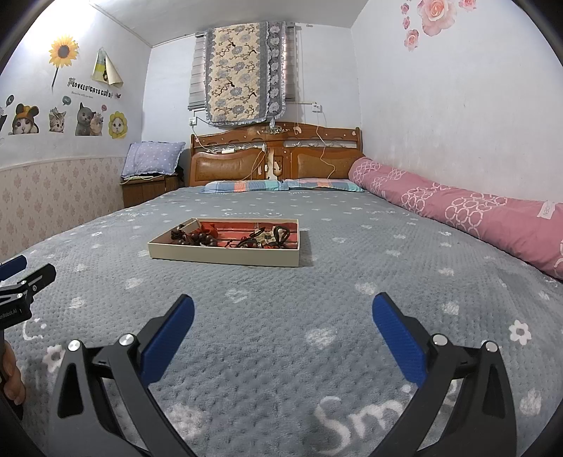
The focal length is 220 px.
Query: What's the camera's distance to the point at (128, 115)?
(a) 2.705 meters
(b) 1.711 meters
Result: (b) 1.711 meters
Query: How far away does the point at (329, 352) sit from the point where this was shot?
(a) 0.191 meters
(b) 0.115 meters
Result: (a) 0.191 meters
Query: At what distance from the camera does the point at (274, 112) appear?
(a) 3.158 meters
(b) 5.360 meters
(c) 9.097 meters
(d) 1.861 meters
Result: (d) 1.861 meters
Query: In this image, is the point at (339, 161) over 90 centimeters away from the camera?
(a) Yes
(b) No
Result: (a) Yes
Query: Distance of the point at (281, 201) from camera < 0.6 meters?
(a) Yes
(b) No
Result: (b) No
